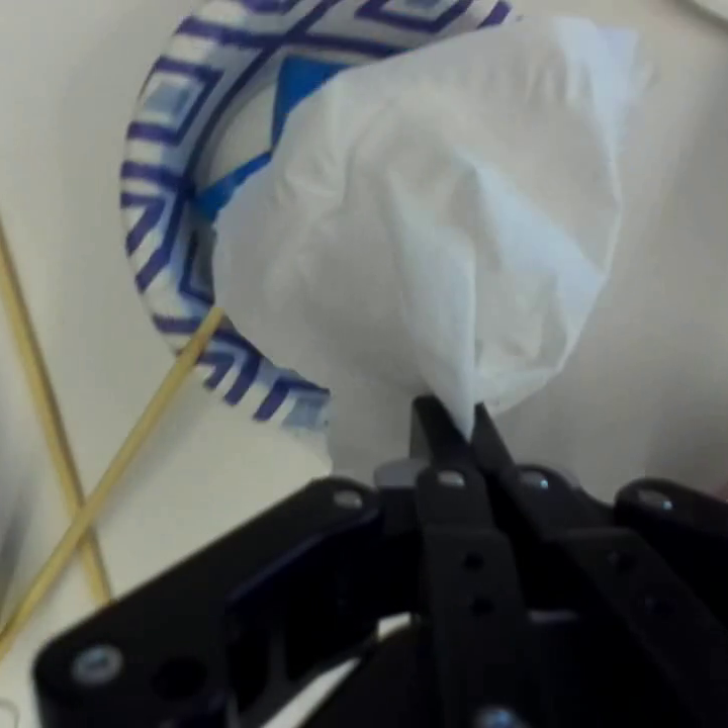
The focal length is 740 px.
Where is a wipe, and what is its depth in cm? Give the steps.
Position in the image: (420, 231)
Edge pixels: (356, 68), (563, 363)
Apparent size = √((563 − 356)² + (363 − 68)²) = 360 px
True size ≈ 7.6 cm
Depth = focal length × true size ÷ apparent size = 740 × 7.6 ÷ 360 = 15.6 cm
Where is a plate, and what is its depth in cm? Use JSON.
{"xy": [231, 43], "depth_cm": 22.1}
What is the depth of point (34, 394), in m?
0.26
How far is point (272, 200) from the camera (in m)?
0.15
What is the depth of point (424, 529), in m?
0.11
